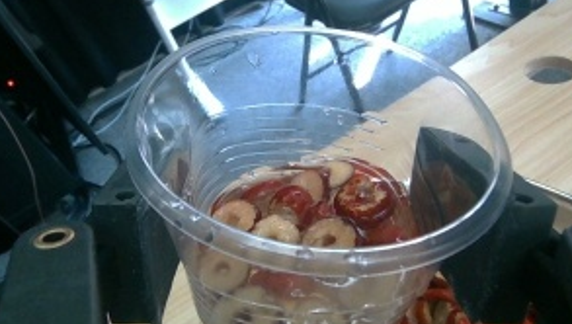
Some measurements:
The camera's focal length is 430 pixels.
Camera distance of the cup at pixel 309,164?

5.5in

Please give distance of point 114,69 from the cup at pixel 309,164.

81.7in

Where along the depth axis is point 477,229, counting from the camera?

2.8in

